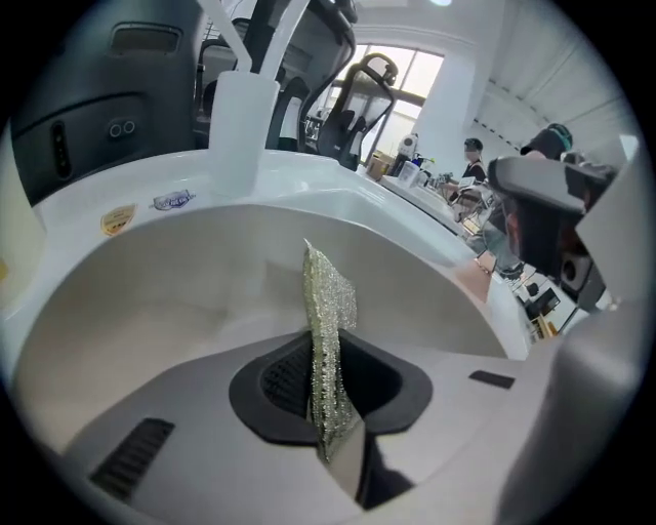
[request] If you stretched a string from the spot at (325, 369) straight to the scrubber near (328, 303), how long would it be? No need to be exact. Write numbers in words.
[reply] Forty-two millimetres
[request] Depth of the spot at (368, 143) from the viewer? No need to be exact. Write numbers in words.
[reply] Four thousand one hundred fifty-one millimetres
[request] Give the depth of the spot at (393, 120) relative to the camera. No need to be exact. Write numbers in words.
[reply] Three thousand four hundred eighty-six millimetres
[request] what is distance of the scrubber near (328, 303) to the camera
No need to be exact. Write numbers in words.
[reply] One hundred millimetres
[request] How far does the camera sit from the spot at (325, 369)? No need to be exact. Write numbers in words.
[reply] Eighty-two millimetres
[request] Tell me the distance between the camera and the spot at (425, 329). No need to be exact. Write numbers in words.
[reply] One hundred twenty-four millimetres
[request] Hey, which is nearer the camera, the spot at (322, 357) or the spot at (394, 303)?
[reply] The spot at (322, 357)
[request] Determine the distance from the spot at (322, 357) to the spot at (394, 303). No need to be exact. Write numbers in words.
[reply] Ninety-four millimetres
